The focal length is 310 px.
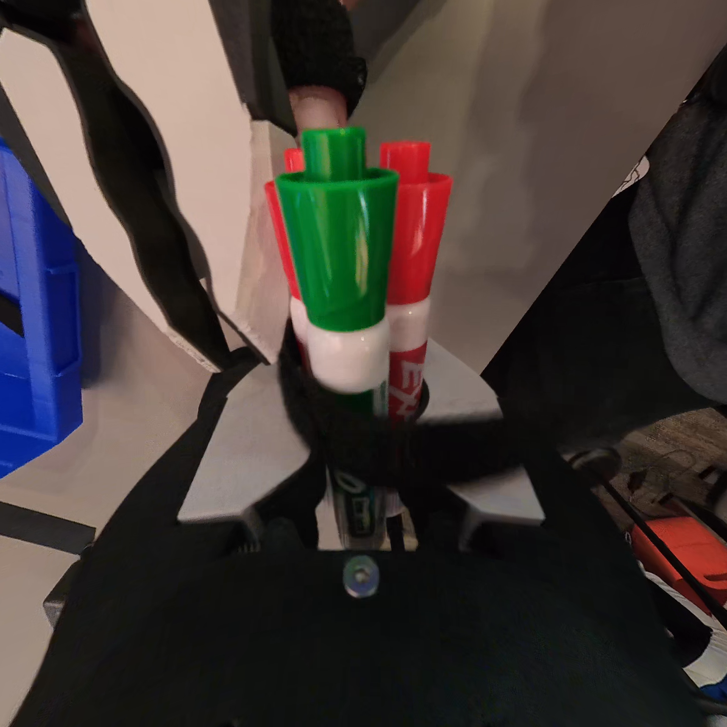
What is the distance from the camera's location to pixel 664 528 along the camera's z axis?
150.2 cm

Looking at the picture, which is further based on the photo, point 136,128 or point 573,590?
point 136,128

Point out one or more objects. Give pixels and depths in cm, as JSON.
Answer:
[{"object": "blue bin", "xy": [35, 314], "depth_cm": 18.9}, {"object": "black strap", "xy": [393, 440], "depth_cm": 6.9}]

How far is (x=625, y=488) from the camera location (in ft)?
4.810

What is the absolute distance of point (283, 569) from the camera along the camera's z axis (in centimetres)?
5.0

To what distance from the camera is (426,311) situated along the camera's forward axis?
7.3cm

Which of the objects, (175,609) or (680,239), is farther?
(680,239)

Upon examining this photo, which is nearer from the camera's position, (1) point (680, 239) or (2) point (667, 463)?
(1) point (680, 239)

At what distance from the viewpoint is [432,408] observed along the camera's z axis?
0.085 m

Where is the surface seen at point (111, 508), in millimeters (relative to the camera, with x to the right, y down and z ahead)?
(-339, 195, 410)

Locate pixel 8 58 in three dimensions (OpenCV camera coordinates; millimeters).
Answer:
(-84, -72, 72)

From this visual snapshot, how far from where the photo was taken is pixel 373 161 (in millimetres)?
202

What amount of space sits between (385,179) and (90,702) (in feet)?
0.263

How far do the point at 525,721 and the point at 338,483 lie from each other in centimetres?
5.3

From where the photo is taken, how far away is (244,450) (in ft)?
0.246

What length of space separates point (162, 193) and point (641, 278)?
371 mm

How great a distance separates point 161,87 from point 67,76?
0.095 ft

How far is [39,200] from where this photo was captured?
0.165m
